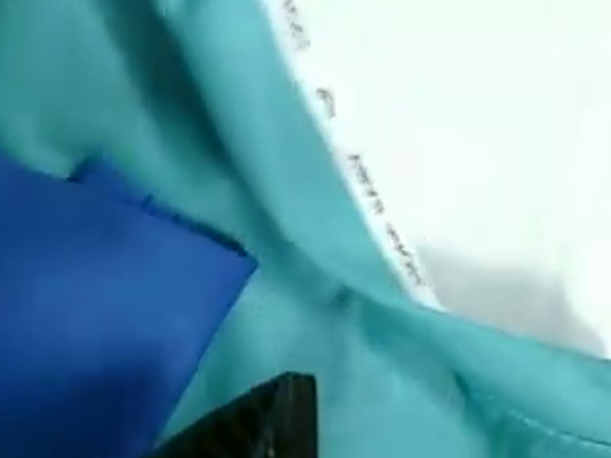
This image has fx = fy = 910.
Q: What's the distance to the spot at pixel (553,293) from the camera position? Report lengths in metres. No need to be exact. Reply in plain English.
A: In this image, the depth of the spot at pixel (553,293) is roughly 0.17 metres.
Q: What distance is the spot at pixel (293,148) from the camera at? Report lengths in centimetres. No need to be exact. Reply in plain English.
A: The camera is separated from the spot at pixel (293,148) by 14 centimetres.
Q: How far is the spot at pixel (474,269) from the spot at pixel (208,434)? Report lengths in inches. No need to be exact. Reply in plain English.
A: The real-world distance between the spot at pixel (474,269) and the spot at pixel (208,434) is approximately 3 inches.
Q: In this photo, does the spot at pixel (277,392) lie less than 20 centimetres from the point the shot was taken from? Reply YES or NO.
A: YES
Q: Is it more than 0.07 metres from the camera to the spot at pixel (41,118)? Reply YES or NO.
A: YES
